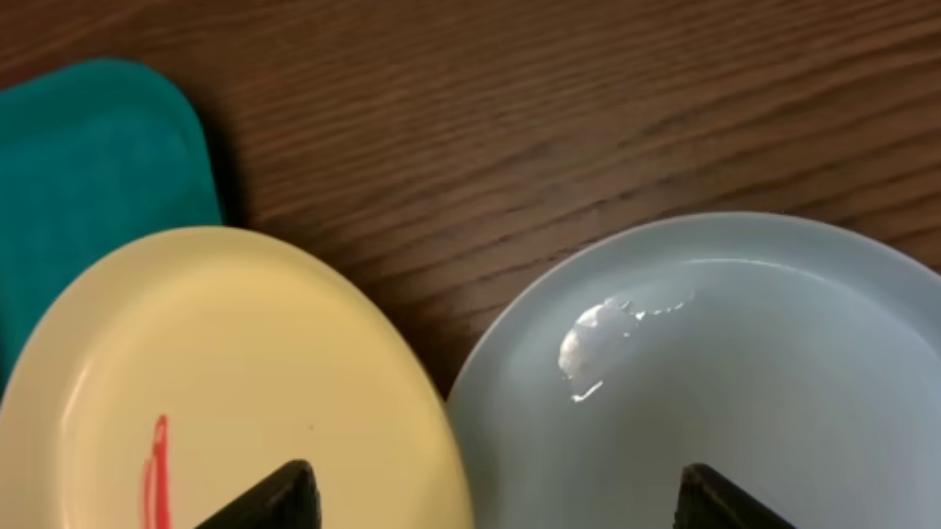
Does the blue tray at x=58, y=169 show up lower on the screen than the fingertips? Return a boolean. False
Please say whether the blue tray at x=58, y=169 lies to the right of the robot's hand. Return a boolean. False
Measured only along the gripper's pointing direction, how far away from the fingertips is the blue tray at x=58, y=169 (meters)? 0.165
